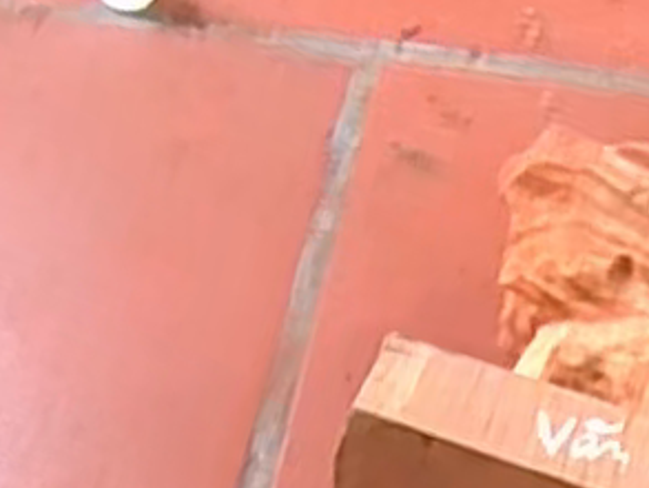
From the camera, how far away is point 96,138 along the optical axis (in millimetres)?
918

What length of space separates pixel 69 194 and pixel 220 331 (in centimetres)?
14.5

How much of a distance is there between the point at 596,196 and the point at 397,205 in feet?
0.709

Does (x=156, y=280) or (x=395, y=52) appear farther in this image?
(x=395, y=52)

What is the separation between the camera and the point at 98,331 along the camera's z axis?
82.4 cm

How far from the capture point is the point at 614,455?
0.497 metres

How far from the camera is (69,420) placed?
2.570 feet

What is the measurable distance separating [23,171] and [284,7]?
0.205 m

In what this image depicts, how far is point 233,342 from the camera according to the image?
2.666 feet

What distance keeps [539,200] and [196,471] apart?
23.6 cm

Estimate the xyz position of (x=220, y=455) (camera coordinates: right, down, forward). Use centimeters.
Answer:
(-5.5, 11.3, 76.6)

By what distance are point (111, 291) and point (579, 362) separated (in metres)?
0.335

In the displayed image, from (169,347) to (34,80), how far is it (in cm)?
24.0

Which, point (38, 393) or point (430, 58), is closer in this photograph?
point (38, 393)

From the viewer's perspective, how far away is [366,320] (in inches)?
32.04

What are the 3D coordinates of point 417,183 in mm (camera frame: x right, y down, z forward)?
(56, -37, 867)

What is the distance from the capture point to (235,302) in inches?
32.59

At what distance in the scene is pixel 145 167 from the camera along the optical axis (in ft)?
2.947

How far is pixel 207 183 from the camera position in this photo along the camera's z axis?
884mm

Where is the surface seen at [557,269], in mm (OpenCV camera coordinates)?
(106, 12, 649)
